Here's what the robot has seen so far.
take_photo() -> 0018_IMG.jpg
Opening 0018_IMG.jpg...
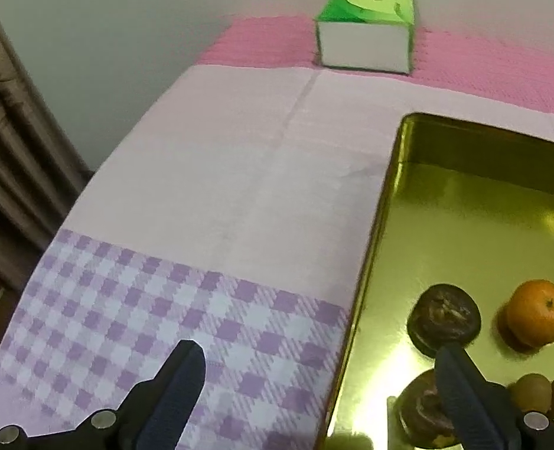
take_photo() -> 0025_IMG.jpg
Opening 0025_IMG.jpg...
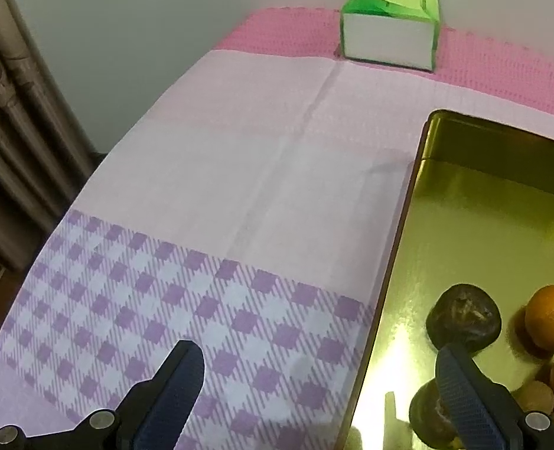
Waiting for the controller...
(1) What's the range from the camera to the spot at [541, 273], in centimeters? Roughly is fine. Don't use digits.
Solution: nineteen centimetres
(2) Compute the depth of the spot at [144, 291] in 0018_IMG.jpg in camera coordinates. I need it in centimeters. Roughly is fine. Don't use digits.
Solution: twenty-three centimetres
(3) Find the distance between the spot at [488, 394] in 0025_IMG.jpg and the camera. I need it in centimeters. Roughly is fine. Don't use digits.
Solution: seven centimetres
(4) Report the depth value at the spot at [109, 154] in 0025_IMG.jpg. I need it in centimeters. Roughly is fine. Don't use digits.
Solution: thirty-one centimetres
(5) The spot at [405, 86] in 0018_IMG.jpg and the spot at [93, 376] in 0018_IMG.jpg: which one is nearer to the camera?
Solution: the spot at [93, 376] in 0018_IMG.jpg
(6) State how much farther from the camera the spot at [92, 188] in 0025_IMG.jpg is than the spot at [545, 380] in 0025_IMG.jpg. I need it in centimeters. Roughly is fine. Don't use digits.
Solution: fourteen centimetres
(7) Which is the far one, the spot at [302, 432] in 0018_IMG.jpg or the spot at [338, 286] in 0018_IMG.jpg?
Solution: the spot at [338, 286] in 0018_IMG.jpg
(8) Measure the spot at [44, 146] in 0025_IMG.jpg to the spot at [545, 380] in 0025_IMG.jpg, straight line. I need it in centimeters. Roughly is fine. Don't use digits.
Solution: one hundred ten centimetres
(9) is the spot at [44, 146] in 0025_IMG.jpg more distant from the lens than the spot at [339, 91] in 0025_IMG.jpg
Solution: yes
